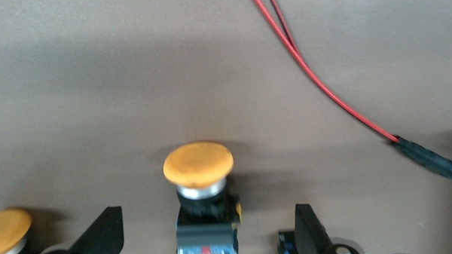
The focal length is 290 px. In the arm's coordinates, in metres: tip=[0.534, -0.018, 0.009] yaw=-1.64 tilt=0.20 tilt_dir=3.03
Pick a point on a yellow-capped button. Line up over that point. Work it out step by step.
Yellow-capped button: pixel (197, 165)
Spot straight below the gripper: (210, 210)
Gap right in the picture ~ -0.007 m
Gap up in the picture ~ 0.027 m
Picture right, in the arm's axes = (cos(yaw), sin(yaw)) = (cos(-1.64), sin(-1.64)) = (-0.069, -0.998)
Picture up, in the arm's axes = (-sin(yaw), cos(yaw)) = (0.998, -0.069)
Move = gap right * picture right + gap up * picture up = -0.007 * (-0.069, -0.998) + 0.027 * (0.998, -0.069) = (0.027, 0.005) m
New position = tip + move = (0.534, -0.018) + (0.027, 0.005) = (0.561, -0.013) m
Length of the move = sqrt(0.027**2 + 0.005**2) = 0.027 m
Lined up before the move (within 0.02 m)? 0.027 >= 0.02, so no
